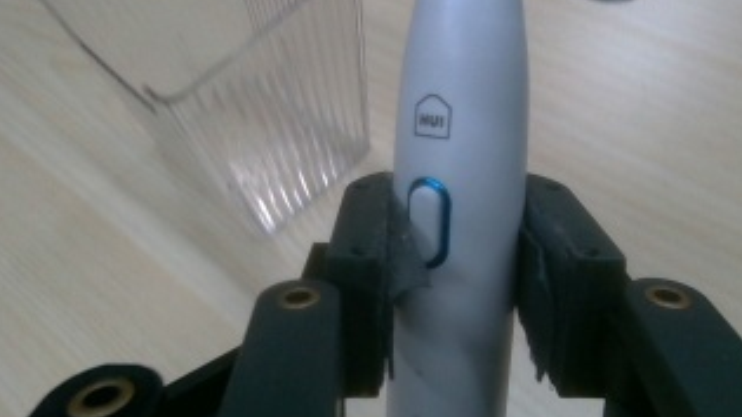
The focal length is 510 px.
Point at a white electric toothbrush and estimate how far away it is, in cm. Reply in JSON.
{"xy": [462, 102], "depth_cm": 8.5}
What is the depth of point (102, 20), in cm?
22.8
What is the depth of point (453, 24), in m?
0.085
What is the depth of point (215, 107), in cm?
16.9
